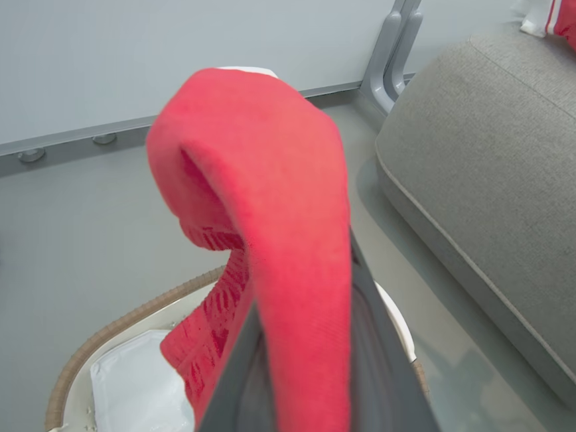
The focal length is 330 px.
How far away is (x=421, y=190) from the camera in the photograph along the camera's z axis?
467mm

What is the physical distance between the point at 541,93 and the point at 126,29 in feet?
1.68

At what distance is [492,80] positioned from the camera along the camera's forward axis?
354 mm

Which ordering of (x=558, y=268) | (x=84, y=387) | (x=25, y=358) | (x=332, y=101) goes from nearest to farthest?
1. (x=84, y=387)
2. (x=558, y=268)
3. (x=25, y=358)
4. (x=332, y=101)

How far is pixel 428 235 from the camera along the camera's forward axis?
50.0cm

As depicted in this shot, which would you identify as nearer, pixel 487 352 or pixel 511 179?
pixel 511 179

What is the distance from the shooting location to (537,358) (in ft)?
1.35

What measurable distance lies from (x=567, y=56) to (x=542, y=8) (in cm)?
7.0

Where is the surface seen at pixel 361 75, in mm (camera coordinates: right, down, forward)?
(168, -321, 712)

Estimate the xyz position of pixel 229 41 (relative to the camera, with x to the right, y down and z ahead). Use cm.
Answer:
(-9.2, -27.5, 50.0)

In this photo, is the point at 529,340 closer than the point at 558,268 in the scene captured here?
No

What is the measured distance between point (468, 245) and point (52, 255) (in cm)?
57.6

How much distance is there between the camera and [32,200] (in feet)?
1.66

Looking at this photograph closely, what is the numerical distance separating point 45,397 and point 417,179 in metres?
0.54

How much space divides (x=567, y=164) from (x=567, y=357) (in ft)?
0.76

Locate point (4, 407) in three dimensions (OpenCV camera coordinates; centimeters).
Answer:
(-31.0, 21.0, 36.4)

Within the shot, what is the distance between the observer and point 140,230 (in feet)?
1.67

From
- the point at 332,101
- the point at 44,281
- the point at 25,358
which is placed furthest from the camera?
the point at 332,101

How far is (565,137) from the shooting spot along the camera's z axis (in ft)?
1.02

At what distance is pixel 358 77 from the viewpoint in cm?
71.5

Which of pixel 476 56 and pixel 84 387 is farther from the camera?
pixel 476 56

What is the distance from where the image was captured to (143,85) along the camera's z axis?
492 millimetres

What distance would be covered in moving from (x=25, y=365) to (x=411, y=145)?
1.840 feet
